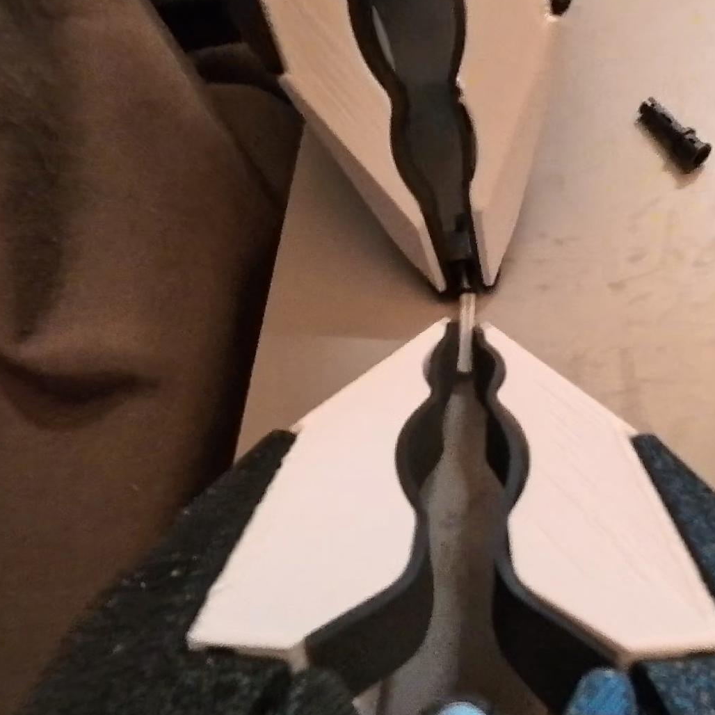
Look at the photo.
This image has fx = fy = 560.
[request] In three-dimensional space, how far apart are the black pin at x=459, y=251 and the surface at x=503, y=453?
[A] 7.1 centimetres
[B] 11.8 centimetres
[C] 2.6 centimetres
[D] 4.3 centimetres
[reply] [A]
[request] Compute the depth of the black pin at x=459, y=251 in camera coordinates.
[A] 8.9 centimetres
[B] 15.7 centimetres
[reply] [B]
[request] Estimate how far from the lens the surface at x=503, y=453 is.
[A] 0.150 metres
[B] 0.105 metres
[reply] [B]
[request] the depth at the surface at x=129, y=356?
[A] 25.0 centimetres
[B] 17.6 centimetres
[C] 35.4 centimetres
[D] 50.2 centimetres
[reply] [B]
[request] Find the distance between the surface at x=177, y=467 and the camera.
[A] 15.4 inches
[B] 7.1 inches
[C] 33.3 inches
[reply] [B]
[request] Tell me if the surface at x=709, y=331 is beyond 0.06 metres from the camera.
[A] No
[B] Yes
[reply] [B]
